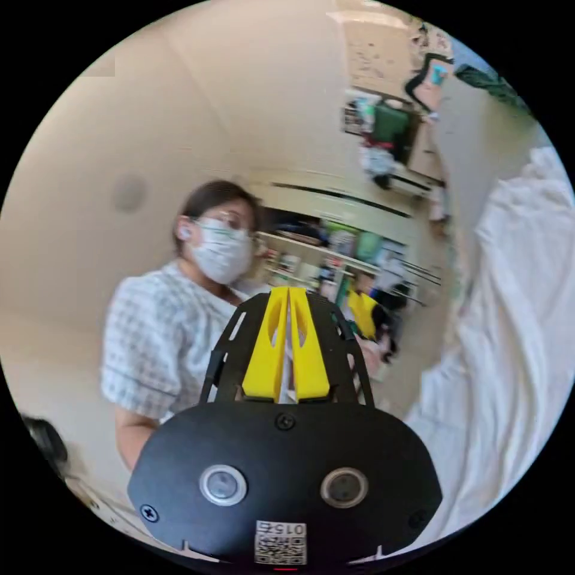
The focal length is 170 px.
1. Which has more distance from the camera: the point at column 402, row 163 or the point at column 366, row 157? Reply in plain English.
In terms of distance to the camera, between the point at column 366, row 157 and the point at column 402, row 163 the larger belongs to the point at column 366, row 157.
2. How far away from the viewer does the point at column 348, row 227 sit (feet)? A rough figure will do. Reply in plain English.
Judging by eye, the point at column 348, row 227 is 7 ft from the camera.
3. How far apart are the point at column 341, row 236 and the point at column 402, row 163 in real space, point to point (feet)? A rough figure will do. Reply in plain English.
The actual distance between the point at column 341, row 236 and the point at column 402, row 163 is close to 4 ft.
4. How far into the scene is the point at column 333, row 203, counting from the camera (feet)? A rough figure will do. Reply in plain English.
Seen from the camera, the point at column 333, row 203 lies at a depth of 7 ft.
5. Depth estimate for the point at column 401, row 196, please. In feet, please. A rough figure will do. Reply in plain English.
The point at column 401, row 196 appears at a camera distance of 6 ft.
